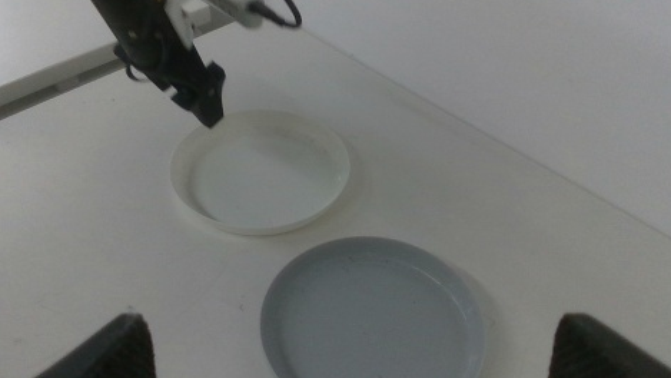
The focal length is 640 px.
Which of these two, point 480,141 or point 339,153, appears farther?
point 480,141

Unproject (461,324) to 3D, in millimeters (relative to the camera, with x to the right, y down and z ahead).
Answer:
(107, 115, 553)

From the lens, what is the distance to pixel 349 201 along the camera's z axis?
659 millimetres

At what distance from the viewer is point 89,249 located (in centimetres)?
58.6

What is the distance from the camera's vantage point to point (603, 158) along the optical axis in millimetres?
659

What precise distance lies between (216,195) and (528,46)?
346 mm

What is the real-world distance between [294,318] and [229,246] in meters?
0.102

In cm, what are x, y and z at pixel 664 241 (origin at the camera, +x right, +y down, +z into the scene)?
(32.2, 5.1, 65.0)

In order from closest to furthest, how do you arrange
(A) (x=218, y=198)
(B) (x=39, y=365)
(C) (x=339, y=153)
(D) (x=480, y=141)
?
(B) (x=39, y=365)
(A) (x=218, y=198)
(C) (x=339, y=153)
(D) (x=480, y=141)

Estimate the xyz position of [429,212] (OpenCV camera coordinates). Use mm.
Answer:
(95, 24, 655)

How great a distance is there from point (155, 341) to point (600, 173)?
0.463 metres

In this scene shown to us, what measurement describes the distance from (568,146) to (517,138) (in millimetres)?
59

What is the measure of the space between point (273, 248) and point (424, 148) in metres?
0.225

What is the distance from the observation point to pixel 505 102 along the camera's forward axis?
0.711m

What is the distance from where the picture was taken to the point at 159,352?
515 millimetres

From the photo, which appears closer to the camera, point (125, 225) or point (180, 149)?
point (125, 225)

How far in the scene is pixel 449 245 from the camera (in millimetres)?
624

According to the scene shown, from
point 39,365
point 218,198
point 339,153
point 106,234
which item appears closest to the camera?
point 39,365

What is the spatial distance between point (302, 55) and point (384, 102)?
0.140 m

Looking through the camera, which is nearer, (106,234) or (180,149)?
(106,234)

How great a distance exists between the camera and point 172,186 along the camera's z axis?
653mm

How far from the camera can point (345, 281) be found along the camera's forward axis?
1.896 ft

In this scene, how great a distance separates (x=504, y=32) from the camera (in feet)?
2.198
